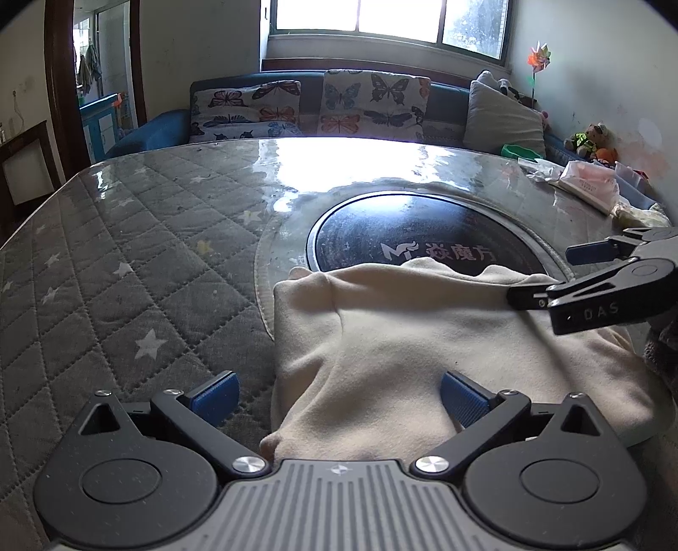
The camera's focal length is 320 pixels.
[request] Guess how far the black round hotplate inset seen at x=424, y=237 is from the lens.
1: 163 millimeters
2: 290 millimeters
[reply] 2: 290 millimeters
[request] How far away from the viewer does the surface at x=82, y=301 sit?
1: 196 millimeters
2: 98 millimeters
3: 392 millimeters
4: 783 millimeters
[reply] 1: 196 millimeters
[request] Depth estimate for the butterfly-print sofa seen at x=339, y=106, please.
1: 1494 millimeters
2: 433 millimeters
3: 804 millimeters
4: 2775 millimeters
[reply] 1: 1494 millimeters
[request] Is the surface at x=275, y=231 in front of the surface at x=123, y=357, as seen from the camera?
1: Yes
2: No
[reply] 2: No
[request] Could you tell me how far apart the surface at x=521, y=314 and the butterfly-print sofa seen at x=339, y=106 really are?
1: 2656 millimeters
2: 671 millimeters
3: 1061 millimeters
4: 1679 millimeters
[reply] 4: 1679 millimeters
[request] depth from camera for the cream fleece garment seen at x=403, y=339
1: 334 millimeters
2: 163 millimeters
3: 233 millimeters
[reply] 2: 163 millimeters
